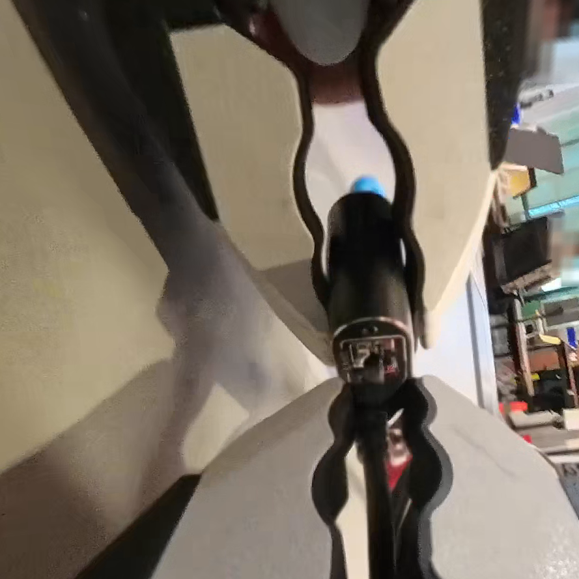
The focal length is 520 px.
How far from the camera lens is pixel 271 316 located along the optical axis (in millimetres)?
213

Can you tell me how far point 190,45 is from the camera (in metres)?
0.14

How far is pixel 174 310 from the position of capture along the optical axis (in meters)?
0.17

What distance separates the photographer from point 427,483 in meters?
0.09

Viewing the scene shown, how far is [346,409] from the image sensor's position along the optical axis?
120 mm

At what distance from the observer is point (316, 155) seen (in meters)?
0.30

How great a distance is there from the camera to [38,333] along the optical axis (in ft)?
0.41

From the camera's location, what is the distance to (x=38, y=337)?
12.4 cm
